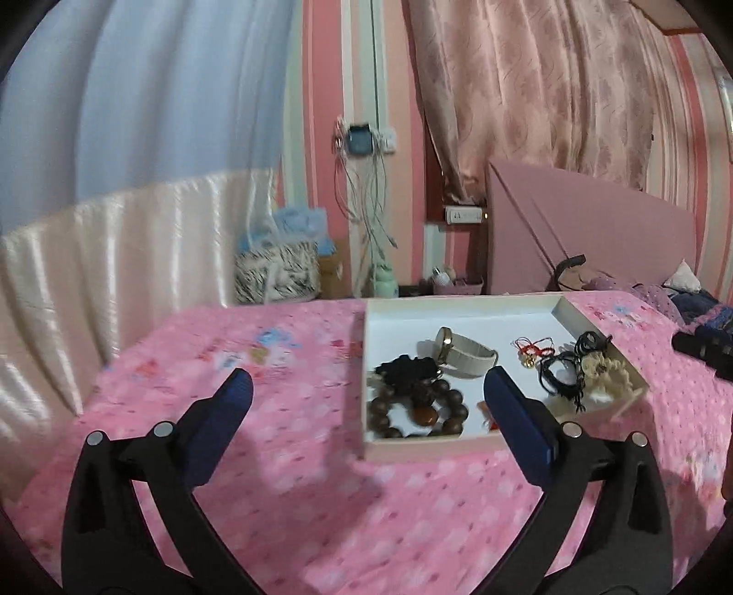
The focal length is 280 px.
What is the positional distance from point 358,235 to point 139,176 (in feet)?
2.751

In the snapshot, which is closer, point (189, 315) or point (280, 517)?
point (280, 517)

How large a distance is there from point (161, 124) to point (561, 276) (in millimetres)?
1302

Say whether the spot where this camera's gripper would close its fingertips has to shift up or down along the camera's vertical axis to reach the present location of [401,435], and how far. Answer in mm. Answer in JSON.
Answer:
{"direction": "down", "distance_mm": 89}

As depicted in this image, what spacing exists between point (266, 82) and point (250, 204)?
47.0 centimetres

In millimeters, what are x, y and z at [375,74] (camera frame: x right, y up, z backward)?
(34, 801, -817)

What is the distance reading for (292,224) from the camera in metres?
0.960

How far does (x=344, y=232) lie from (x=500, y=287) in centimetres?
63.1

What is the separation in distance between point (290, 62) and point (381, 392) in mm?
1136

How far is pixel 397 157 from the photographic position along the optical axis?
3.124ft

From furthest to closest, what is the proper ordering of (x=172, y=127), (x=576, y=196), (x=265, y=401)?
(x=576, y=196), (x=172, y=127), (x=265, y=401)

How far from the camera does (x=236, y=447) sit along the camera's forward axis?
20.7 cm

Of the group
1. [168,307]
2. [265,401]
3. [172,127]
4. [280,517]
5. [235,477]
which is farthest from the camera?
[168,307]

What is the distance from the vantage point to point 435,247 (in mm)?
1095

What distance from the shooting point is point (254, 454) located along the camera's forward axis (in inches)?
8.04

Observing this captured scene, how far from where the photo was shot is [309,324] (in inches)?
15.64

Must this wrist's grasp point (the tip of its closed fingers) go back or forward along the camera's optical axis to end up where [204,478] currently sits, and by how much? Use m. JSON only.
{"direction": "back", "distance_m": 0.070}

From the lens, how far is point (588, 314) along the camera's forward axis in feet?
1.225

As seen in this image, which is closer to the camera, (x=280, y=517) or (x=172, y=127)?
(x=280, y=517)

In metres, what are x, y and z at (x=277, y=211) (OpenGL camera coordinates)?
(-0.334, 0.305, -1.002)

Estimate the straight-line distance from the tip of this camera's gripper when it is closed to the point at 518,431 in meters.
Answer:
0.076

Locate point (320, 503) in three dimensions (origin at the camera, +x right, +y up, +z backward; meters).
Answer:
(-0.035, -0.158, -0.167)

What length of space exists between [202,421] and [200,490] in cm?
17.2

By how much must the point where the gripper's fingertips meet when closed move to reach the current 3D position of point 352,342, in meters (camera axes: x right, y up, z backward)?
(-0.018, -0.030, -0.235)

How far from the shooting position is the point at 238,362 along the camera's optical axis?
301mm

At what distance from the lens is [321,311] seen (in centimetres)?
43.3

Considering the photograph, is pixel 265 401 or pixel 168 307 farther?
pixel 168 307
